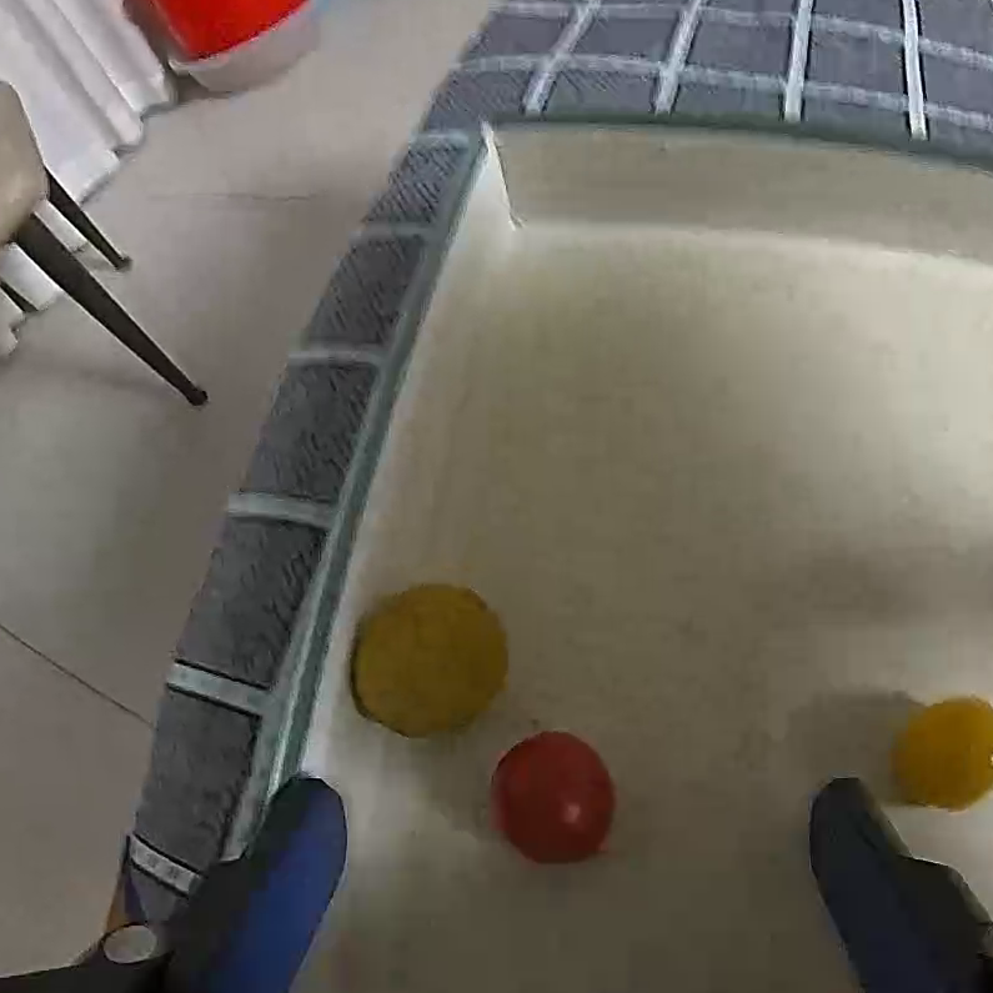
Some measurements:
Prompt: For a robot that picked up the big yellow fruit at pixel (430, 658), which way would it carry it to reach the cream tray at pixel (820, 280), left or right in the frame? Answer in JSON.
Response: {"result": "right"}

Prompt: The cream tray at pixel (820, 280) is where the red tomato at pixel (552, 797) has to end up. Which way does it move, left or right? Answer in JSON.
Response: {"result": "right"}

Prompt: In the displayed image, does the cream tray at pixel (820, 280) lie down or up relative to the big yellow fruit at pixel (430, 658)? Answer in JSON.
Response: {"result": "up"}

Prompt: To drag the cream tray at pixel (820, 280) across to the red tomato at pixel (552, 797), does it go up or down in the image? Answer in JSON.
Response: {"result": "down"}

Prompt: In terms of width, is the big yellow fruit at pixel (430, 658) smaller than 0.61 inches? Answer in JSON.
Response: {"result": false}

